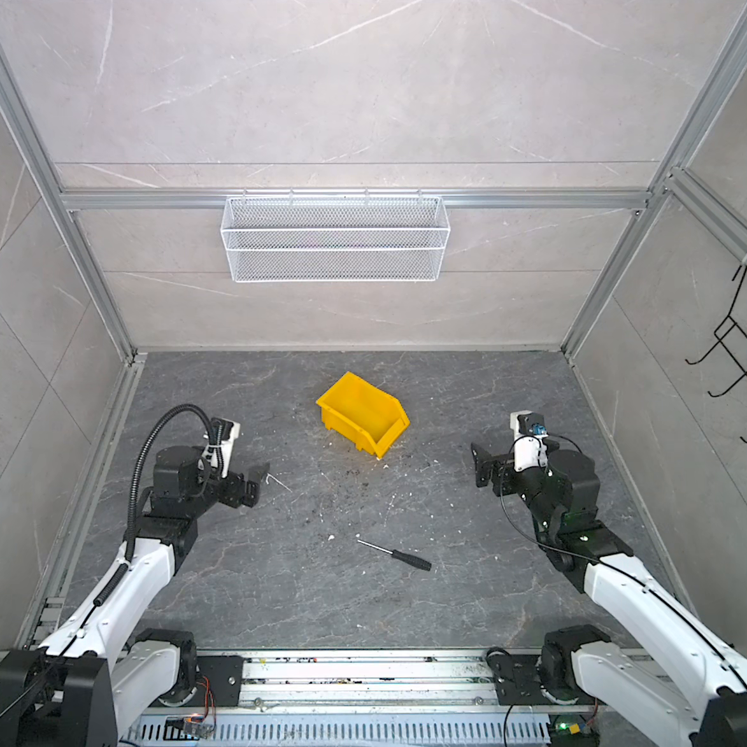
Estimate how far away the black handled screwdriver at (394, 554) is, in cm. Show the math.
Endpoints: (356, 540), (431, 567)
Real span ≈ 14.7 cm
Span in pixels = √((431 − 356)² + (567 − 540)²) = 80 px
Focal length ≈ 460 px
Depth = focal length × real span ÷ span in pixels = 460 × 14.7 ÷ 80 = 84.5 cm
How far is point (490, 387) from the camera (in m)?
1.162
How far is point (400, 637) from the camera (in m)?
0.795
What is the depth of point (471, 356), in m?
1.224
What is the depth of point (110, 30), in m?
0.737
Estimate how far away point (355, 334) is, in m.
1.235
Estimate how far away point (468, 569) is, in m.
0.870
